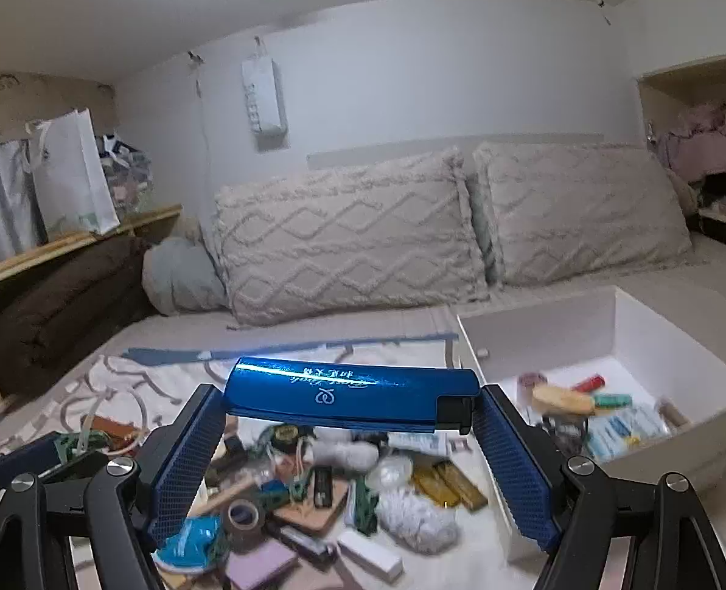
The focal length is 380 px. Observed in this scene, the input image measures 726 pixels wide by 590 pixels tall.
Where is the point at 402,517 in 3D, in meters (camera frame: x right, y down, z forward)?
(0.037, 0.199, 0.294)

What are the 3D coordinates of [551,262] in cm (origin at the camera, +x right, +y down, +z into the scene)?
(47.1, -8.0, 85.6)

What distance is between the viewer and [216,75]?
1.199 metres

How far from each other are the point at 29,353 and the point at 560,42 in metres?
1.921

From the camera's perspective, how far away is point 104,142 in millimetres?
1236

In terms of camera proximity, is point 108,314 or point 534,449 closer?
point 534,449

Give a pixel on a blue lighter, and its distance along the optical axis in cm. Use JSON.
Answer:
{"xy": [347, 390], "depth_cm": 11.1}

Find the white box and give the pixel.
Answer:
(700, 418)

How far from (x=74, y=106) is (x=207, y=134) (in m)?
0.607

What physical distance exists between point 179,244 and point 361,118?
75.9 centimetres

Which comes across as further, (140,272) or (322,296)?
(140,272)

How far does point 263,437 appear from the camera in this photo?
0.444 meters

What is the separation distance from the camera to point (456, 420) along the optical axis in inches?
4.15

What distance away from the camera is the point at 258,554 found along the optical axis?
28.4 cm

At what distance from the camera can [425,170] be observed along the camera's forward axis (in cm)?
90.2

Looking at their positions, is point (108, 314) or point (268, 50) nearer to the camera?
point (108, 314)

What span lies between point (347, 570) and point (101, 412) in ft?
1.764

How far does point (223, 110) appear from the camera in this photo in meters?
1.249

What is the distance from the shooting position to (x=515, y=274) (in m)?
0.878
